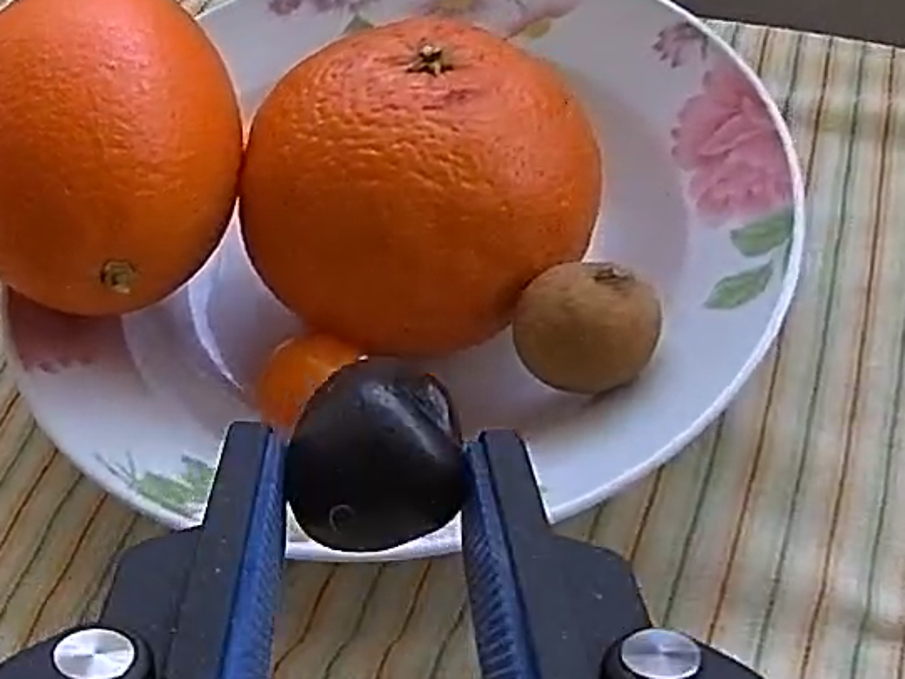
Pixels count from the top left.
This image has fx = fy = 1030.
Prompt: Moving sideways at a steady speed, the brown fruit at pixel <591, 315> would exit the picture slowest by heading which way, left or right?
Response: Left.

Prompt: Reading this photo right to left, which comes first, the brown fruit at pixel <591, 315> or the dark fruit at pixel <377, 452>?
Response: The brown fruit.

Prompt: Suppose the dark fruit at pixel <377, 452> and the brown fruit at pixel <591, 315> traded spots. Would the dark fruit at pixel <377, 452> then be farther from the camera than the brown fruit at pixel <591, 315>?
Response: Yes.

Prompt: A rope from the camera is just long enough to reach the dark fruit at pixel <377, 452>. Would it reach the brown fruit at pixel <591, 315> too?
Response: No.

